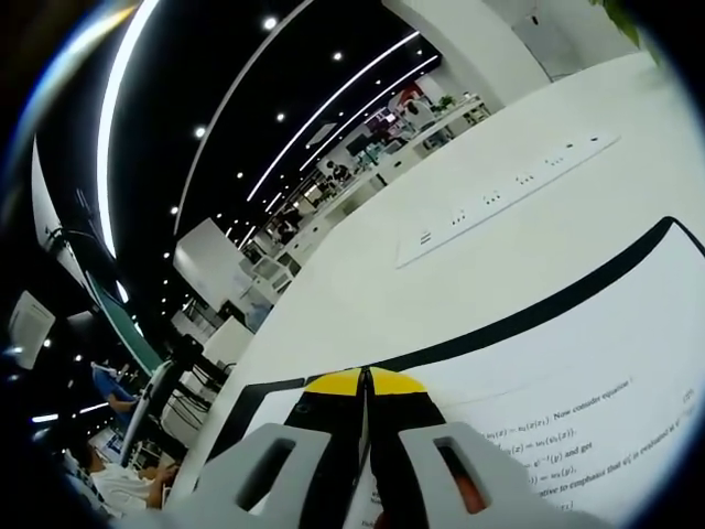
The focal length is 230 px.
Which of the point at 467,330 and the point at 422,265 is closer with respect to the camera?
the point at 467,330

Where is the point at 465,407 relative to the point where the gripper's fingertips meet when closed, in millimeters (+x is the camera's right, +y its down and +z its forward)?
(41, -3, -45)

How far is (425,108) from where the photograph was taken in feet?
10.891

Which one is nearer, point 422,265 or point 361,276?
point 422,265

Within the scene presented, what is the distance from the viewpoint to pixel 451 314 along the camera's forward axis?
0.144 m

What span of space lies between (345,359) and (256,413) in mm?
146

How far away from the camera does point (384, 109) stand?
4.013 metres

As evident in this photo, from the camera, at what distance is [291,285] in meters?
0.664

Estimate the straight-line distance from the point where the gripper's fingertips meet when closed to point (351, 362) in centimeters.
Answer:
5.9

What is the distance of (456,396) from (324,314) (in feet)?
0.777

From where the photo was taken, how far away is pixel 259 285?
10.690ft

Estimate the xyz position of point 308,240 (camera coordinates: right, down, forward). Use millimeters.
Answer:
(-591, -329, 2580)

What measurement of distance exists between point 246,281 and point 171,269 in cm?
207.6

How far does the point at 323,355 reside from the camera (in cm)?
22.4

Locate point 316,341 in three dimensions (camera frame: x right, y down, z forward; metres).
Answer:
(-0.052, 0.083, 0.260)

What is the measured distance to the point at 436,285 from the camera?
0.593 feet

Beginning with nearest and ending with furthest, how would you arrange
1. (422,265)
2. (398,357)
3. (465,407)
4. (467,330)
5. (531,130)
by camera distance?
1. (465,407)
2. (467,330)
3. (398,357)
4. (422,265)
5. (531,130)

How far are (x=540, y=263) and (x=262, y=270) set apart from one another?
3.328m

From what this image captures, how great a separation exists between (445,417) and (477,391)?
0.059ft

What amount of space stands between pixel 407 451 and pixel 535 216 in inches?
7.07

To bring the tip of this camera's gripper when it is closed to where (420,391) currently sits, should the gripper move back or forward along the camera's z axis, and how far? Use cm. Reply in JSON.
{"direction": "back", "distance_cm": 4.1}

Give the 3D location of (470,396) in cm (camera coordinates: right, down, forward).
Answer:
(4.8, 5.5, 8.3)

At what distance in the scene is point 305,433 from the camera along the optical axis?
57mm

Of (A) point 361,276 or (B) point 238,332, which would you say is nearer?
(A) point 361,276

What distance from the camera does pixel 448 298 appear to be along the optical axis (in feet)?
0.519

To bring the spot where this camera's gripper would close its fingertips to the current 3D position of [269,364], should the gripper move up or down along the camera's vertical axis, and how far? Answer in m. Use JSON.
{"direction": "down", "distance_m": 0.081}

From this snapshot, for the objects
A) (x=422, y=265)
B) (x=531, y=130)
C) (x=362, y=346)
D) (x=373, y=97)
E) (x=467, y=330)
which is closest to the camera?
(x=467, y=330)
